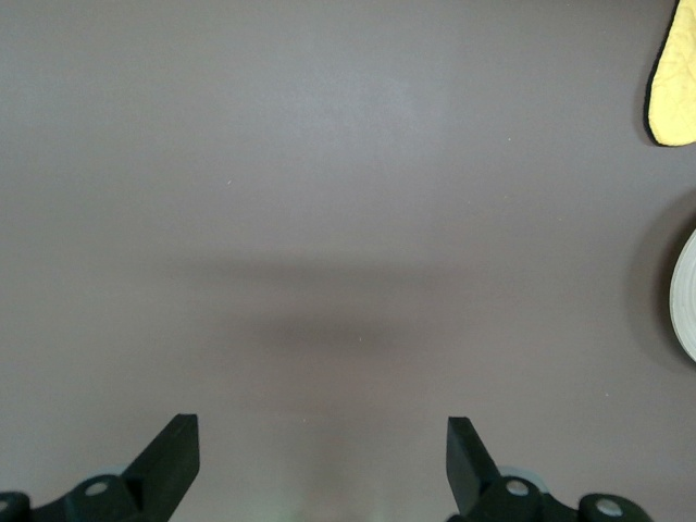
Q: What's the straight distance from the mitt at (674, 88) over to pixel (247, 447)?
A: About 76.4 cm.
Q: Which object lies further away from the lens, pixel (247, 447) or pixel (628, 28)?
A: Pixel (247, 447) is the more distant one.
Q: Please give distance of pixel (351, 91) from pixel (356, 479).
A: Close to 56.6 cm.
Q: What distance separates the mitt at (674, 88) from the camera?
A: That's 52.9 cm.
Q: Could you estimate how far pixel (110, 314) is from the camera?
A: Roughly 58.7 cm.
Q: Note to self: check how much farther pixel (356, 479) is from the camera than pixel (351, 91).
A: 12.1 cm behind.
